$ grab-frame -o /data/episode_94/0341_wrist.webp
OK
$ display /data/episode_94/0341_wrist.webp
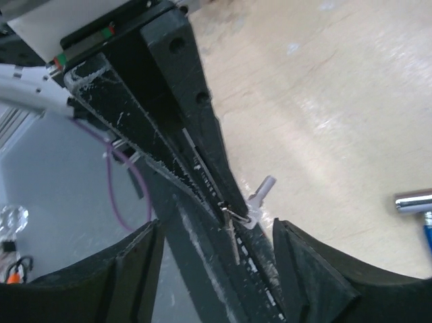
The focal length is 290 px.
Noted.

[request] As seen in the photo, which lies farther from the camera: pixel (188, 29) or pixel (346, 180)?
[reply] Pixel (346, 180).
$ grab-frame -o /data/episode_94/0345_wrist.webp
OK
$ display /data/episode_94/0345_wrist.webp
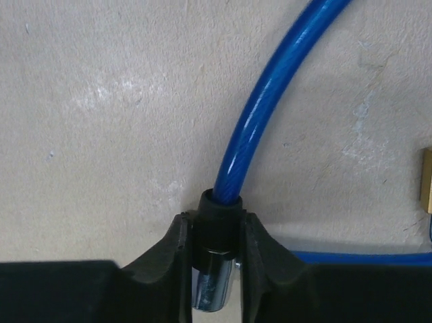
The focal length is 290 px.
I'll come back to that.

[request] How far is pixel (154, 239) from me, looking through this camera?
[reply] Around 16.2 cm.
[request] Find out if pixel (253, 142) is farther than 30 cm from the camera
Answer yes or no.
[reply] No.
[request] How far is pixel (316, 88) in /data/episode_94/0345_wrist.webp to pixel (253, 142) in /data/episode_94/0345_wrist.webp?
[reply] Around 3.7 cm.
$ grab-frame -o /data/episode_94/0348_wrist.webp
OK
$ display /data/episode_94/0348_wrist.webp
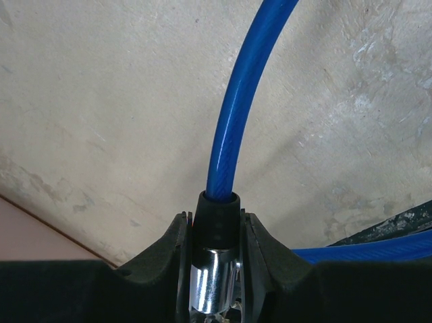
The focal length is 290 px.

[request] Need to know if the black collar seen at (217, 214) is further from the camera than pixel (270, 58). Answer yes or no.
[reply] No.
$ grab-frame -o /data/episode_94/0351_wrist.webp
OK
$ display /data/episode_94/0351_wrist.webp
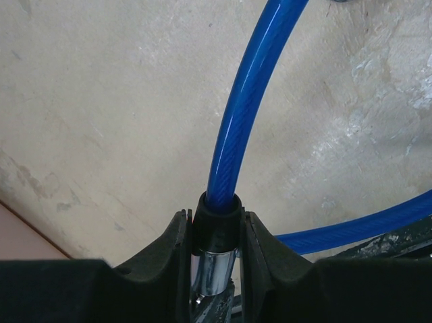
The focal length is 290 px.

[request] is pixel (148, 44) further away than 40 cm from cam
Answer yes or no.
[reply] No.
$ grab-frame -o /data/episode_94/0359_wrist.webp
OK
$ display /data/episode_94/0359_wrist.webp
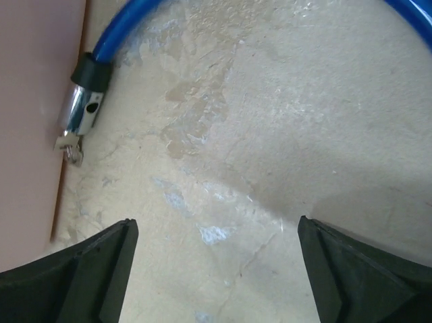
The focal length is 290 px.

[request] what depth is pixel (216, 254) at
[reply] Around 19.8 cm.
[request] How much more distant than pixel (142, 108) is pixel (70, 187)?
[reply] Around 6.2 cm.
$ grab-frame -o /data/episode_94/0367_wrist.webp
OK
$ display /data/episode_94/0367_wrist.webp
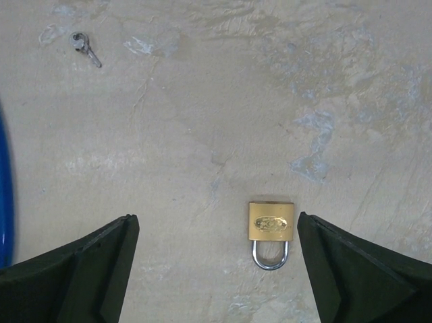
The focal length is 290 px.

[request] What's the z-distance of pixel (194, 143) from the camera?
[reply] Around 24.7 cm.
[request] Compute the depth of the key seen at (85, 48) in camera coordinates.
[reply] Around 24.8 cm.
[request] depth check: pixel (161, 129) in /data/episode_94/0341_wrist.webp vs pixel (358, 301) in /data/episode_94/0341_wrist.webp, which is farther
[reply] Pixel (161, 129) in /data/episode_94/0341_wrist.webp.
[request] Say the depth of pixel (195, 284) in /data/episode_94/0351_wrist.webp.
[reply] Around 14.9 cm.
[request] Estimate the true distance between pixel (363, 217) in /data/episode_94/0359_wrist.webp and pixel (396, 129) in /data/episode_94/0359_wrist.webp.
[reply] Around 4.6 cm.
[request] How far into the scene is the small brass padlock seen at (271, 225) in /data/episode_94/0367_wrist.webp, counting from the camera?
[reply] Around 23.6 cm.
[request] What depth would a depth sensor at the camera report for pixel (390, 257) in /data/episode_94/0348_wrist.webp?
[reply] Around 15.3 cm.
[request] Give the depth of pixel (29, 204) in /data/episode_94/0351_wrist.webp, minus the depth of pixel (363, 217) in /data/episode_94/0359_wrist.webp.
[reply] 31.7 cm.
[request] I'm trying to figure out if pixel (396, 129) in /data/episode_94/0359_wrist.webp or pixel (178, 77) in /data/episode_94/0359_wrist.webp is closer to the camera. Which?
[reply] Pixel (396, 129) in /data/episode_94/0359_wrist.webp.
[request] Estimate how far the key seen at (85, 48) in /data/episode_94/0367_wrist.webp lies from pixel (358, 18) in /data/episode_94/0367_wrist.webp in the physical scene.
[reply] Around 22.5 cm.
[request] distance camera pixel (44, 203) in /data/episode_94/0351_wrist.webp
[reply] Around 44.3 cm.
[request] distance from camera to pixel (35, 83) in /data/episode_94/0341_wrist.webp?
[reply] Around 37.8 cm.
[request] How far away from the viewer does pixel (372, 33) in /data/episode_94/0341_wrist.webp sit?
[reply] Around 36.1 cm.
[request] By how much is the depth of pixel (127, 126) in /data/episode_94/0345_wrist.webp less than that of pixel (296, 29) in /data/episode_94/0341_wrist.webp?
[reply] 27.6 cm.
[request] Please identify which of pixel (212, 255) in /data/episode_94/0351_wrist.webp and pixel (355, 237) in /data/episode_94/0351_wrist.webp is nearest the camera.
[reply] Pixel (212, 255) in /data/episode_94/0351_wrist.webp.
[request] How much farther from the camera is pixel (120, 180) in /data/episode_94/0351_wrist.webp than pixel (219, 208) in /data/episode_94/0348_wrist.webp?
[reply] 21.6 cm.
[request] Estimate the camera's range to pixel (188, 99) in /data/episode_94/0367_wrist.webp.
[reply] Around 24.5 cm.
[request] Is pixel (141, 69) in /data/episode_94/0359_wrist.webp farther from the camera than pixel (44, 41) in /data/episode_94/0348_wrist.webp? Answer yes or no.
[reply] No.
